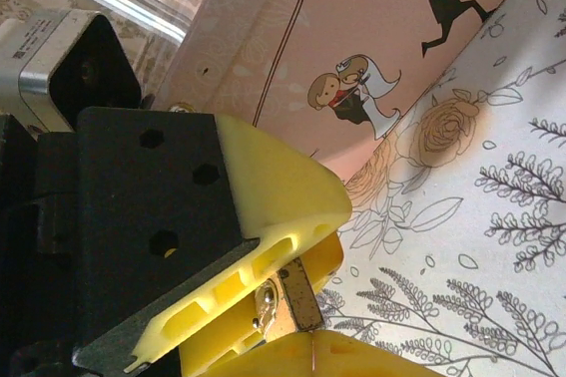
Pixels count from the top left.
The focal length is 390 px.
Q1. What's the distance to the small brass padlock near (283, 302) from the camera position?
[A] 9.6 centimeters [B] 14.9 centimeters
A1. A

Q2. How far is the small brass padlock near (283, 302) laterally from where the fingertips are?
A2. 0.7 centimeters to the left

